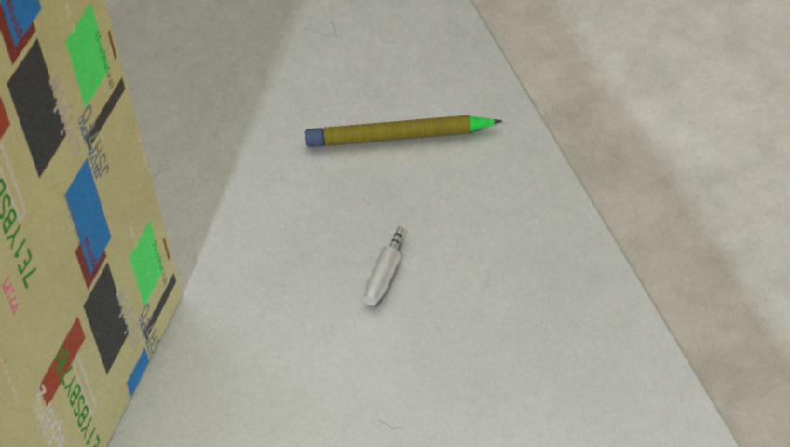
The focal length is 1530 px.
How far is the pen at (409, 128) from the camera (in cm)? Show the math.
Actual size: about 8.6 cm
Endpoints: (304, 137), (501, 121)
Apparent size = sqrt((501 - 304)^2 + (137 - 121)^2) = 198 px
Distance from the camera = focal length * actual size / apparent size = 1530 * 8.6 / 198 = 66.5 cm
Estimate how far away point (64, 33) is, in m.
0.481
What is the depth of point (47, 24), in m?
0.469
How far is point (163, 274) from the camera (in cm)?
59.7
